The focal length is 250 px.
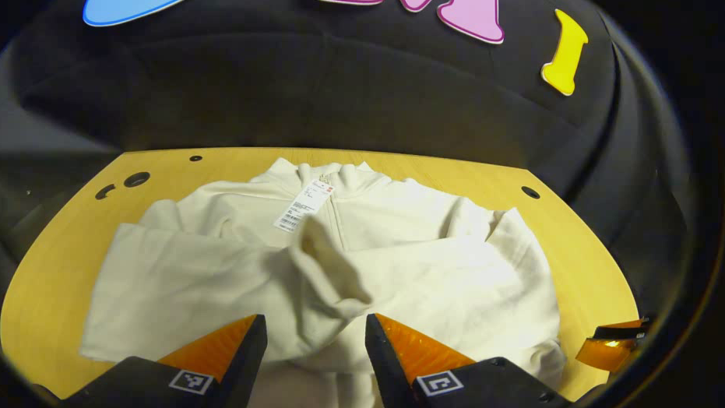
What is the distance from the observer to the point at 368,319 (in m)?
0.131

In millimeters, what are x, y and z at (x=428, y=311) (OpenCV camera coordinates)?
(62, 106, 197)

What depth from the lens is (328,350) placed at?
0.150 meters

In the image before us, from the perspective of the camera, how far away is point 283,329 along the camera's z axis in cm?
15.8

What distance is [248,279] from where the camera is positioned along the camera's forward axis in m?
0.195

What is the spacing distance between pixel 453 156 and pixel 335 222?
1.296 feet

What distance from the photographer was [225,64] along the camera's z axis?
0.297 m

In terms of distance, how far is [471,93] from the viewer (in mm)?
415

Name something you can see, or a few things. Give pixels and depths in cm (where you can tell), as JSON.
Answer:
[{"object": "wooden table", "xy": [55, 274]}, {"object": "paper tag", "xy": [303, 209]}, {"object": "white zip-up garment", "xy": [413, 274], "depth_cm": 23.0}]

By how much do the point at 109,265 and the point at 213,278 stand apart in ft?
0.428

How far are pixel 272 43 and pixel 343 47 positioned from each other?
0.110 metres

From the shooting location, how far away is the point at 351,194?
0.378 meters

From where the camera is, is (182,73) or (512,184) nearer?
(182,73)

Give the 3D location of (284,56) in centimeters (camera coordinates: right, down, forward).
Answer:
(-10.9, -26.6, 31.4)

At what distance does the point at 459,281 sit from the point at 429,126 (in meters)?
0.370

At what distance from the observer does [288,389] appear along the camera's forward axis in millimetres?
121

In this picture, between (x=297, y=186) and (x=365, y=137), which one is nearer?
(x=297, y=186)

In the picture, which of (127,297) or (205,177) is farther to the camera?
(205,177)
